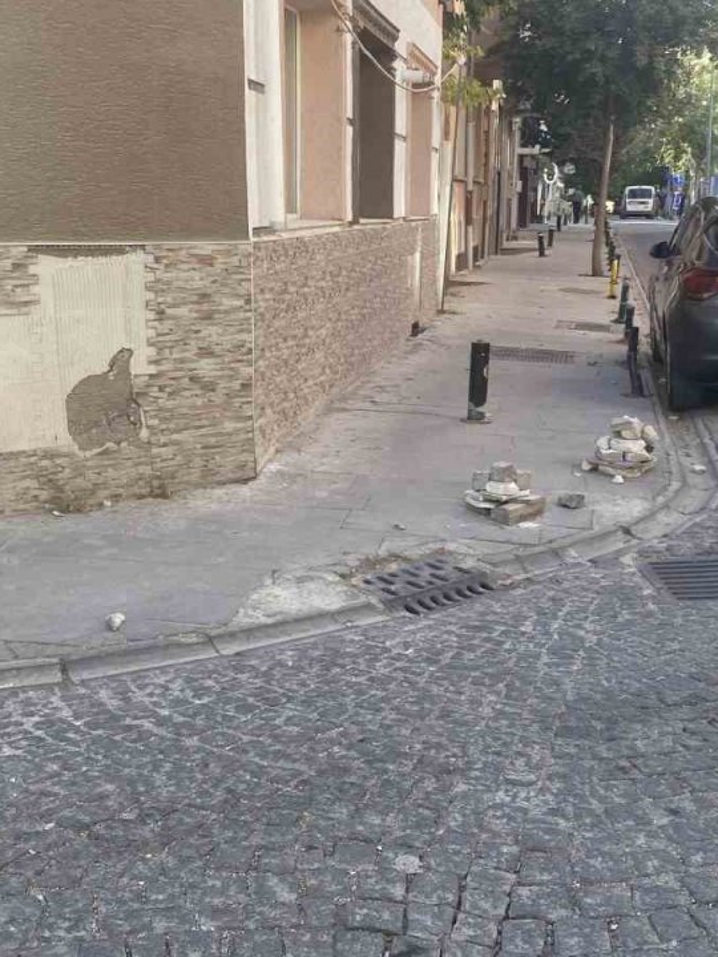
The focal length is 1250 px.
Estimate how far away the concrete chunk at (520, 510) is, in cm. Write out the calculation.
Endpoints: (489, 516), (545, 506)
Real size ≈ 33.0 cm
Apparent size = √((545 − 489)² + (516 − 506)²) = 57 px
Distance from the camera = focal length × real size / apparent size = 1250 × 33.0 / 57 = 723.7 cm
